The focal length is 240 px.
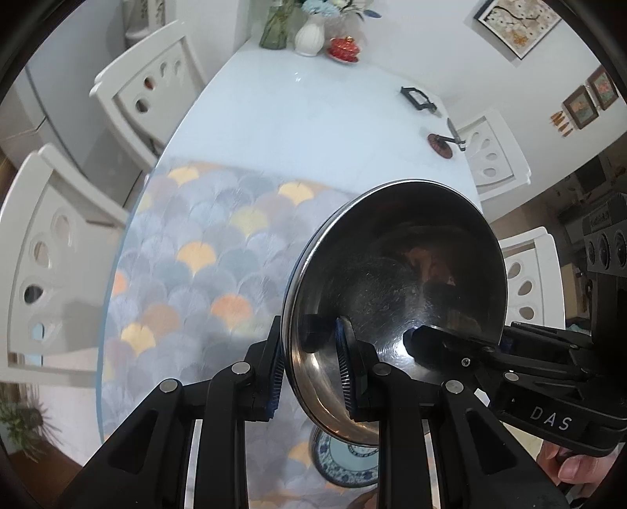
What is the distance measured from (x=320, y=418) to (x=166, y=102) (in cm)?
65.3

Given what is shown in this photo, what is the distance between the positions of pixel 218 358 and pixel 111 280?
195mm

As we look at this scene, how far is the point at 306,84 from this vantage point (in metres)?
0.51

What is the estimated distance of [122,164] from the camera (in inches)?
31.44

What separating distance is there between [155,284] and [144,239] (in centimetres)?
7.1

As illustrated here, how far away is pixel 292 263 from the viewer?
34.4 centimetres

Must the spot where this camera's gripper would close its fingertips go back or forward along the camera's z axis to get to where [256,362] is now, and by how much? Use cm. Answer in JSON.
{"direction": "back", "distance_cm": 4.8}

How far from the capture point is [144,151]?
1.245ft

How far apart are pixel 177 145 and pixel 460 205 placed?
1.486 ft

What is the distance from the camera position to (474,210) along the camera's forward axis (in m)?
0.11

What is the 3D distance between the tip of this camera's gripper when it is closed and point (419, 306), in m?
0.07

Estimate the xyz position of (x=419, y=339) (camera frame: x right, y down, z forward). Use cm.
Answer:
(6.6, 4.8, 13.1)

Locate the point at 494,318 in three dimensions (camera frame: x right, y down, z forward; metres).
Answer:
(0.115, 0.036, 0.116)

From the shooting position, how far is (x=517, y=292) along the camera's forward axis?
1.480 feet

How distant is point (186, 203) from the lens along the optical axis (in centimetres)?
32.5

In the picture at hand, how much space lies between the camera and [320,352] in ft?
0.41

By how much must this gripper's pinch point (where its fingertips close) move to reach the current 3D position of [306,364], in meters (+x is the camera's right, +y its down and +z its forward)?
(-0.002, 0.018, -0.014)

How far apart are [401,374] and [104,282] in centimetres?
39.5

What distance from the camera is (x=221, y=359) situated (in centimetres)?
27.9

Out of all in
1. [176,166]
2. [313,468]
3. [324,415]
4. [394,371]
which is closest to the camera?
[394,371]

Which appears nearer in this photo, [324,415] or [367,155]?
[324,415]

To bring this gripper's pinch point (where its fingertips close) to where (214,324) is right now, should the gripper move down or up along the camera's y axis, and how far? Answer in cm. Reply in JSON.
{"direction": "down", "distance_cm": 4.8}

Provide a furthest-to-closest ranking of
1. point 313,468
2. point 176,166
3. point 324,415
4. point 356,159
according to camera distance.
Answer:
1. point 356,159
2. point 176,166
3. point 313,468
4. point 324,415

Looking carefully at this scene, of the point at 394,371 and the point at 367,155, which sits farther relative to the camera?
the point at 367,155

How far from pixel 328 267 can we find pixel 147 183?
0.36 metres

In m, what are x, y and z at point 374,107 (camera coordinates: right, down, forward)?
(0.170, -0.417, 0.544)
